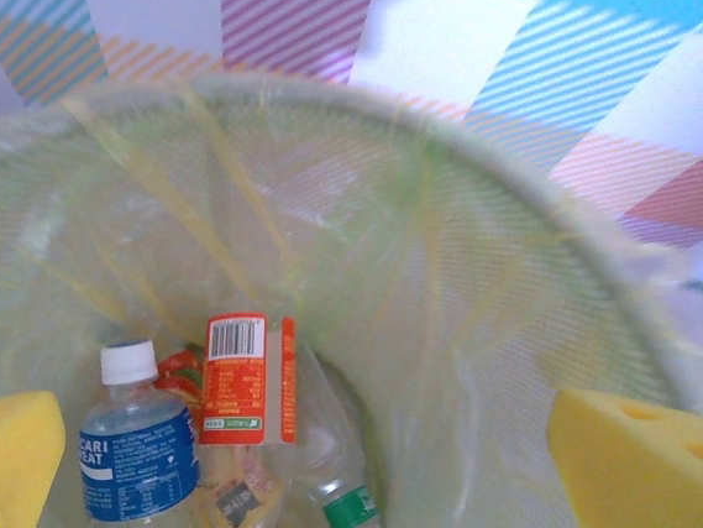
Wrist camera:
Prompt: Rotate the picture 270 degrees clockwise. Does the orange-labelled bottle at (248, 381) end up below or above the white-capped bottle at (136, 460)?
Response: above

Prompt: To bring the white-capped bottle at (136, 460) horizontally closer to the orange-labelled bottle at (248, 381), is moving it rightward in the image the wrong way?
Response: no

